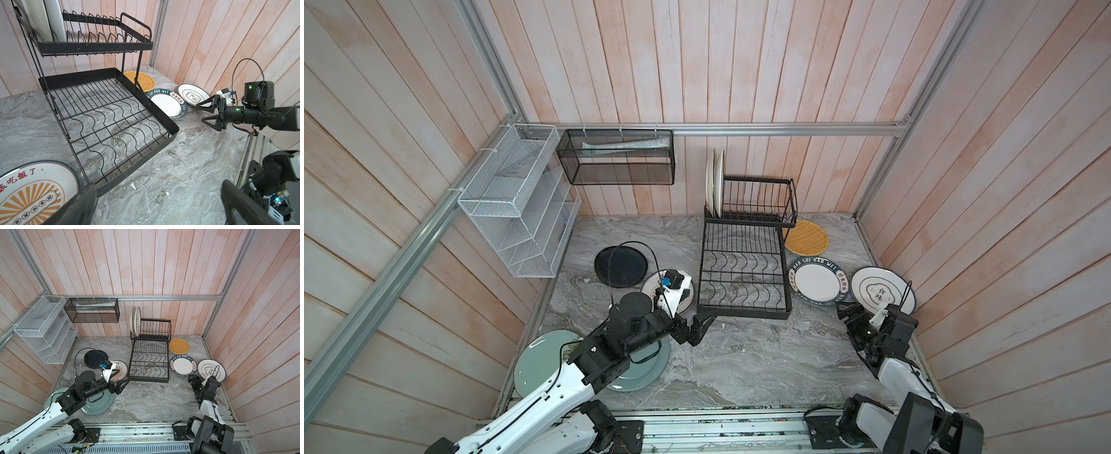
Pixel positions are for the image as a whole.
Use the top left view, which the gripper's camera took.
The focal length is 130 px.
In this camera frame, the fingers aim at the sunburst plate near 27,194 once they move down.
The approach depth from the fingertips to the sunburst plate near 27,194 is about 11 centimetres.
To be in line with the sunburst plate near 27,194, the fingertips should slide 27 centimetres to the left.
